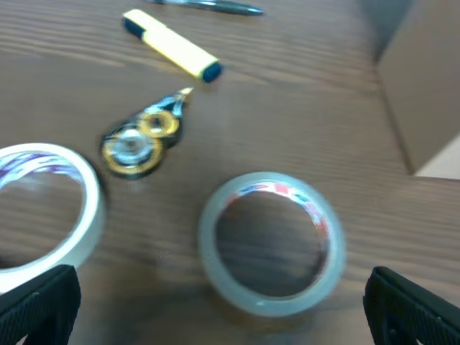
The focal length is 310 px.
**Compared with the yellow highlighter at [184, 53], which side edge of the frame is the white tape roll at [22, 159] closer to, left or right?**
left

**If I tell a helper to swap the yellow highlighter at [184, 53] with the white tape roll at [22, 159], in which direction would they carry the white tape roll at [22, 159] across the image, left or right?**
right

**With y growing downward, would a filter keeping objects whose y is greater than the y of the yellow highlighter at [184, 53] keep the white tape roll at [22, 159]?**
yes

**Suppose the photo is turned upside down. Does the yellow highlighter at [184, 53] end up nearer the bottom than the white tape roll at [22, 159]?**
yes

